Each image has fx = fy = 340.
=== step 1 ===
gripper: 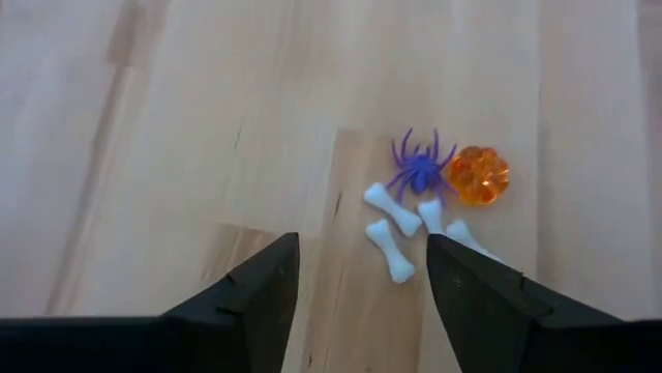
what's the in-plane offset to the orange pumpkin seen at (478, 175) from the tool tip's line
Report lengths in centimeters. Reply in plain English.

Aligning the claw with the orange pumpkin seen at (478, 175) in the tool frame takes 4.7 cm right and 1.5 cm up.

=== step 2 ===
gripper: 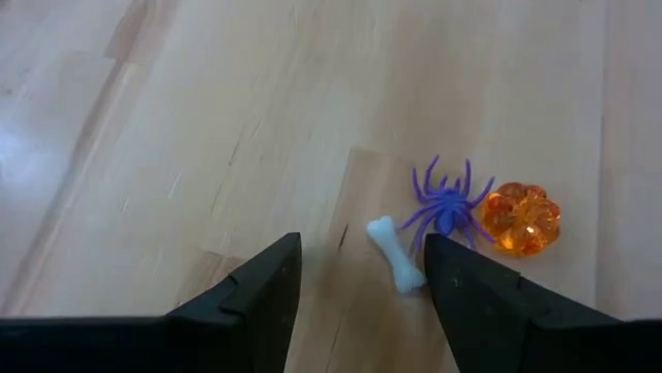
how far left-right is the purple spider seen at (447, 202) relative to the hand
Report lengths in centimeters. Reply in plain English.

The lateral shift required before the jaws line up with the purple spider seen at (447, 202) is 2.8 cm right.

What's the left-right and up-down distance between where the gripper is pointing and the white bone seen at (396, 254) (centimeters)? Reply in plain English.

Depth aside, aligning with the white bone seen at (396, 254) needs a move of 1.0 cm right and 0.2 cm down.

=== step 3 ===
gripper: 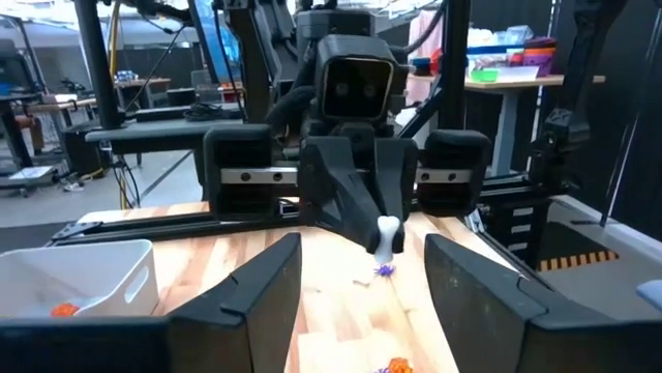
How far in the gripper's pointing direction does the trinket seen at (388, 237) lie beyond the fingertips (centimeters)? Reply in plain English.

In the gripper's forward direction, the gap from the tips to the trinket seen at (388, 237) measures 4.1 cm.

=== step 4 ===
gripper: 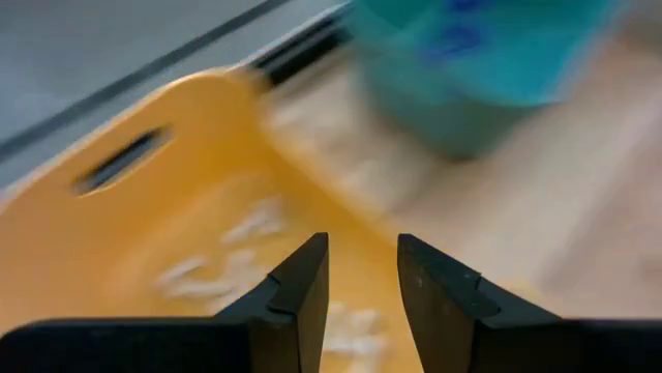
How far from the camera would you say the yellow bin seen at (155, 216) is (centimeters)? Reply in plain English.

The distance between the camera and the yellow bin seen at (155, 216) comes out to 20.5 cm.

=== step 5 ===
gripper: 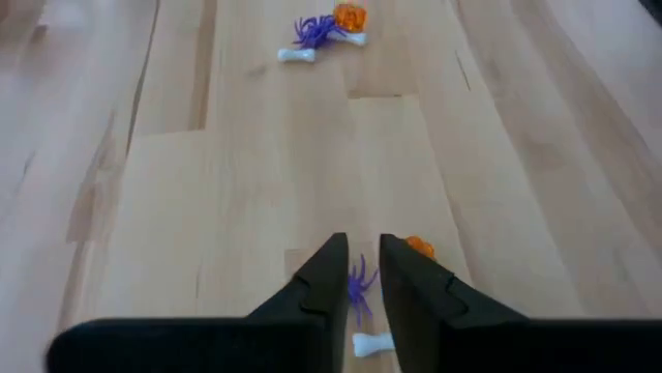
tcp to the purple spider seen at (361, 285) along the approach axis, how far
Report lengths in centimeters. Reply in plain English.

Measured along the approach axis, the fingertips are short of the purple spider seen at (361, 285) by 3.5 cm.

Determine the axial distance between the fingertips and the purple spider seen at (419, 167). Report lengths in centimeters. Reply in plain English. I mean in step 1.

Counting only the direction the gripper points, the purple spider seen at (419, 167) is ahead of the jaw tips by 3.7 cm.

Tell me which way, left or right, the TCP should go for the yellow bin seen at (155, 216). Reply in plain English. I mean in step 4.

The lateral correction needed for the yellow bin seen at (155, 216) is to the left.

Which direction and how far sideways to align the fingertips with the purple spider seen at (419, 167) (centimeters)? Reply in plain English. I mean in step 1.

Measured left/right from the fingertips, the purple spider seen at (419, 167) sits 2.5 cm right.

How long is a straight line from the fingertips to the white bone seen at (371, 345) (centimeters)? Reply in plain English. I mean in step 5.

Straight-line range from the fingertips to the white bone seen at (371, 345): 5.9 cm.

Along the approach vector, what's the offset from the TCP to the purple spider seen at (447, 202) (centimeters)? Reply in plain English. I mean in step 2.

The along-axis distance from the fingertips to the purple spider seen at (447, 202) works out to 0.8 cm.

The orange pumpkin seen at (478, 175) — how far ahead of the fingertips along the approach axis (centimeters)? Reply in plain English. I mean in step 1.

Measured along the approach axis, the fingertips are short of the orange pumpkin seen at (478, 175) by 3.0 cm.

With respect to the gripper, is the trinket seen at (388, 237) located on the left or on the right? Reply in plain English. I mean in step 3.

The lateral correction needed for the trinket seen at (388, 237) is to the right.

